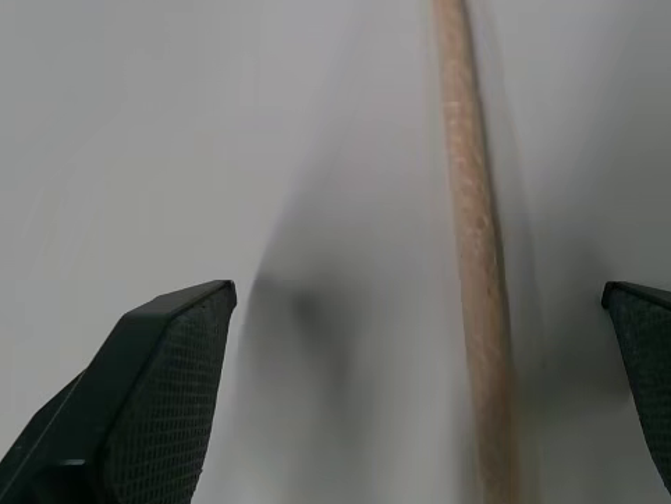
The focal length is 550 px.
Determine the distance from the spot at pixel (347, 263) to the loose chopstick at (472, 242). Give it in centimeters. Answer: Around 2.4 centimeters.
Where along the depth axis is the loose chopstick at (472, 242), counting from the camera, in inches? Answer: Roughly 3.7 inches.
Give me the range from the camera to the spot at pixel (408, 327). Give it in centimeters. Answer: Somewhere near 9.8 centimeters.
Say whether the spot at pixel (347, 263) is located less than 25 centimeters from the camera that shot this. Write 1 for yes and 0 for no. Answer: 1
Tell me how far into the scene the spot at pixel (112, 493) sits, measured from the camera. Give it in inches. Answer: It's roughly 2.3 inches from the lens.
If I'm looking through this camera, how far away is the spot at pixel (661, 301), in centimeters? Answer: 8.1 centimeters from the camera.
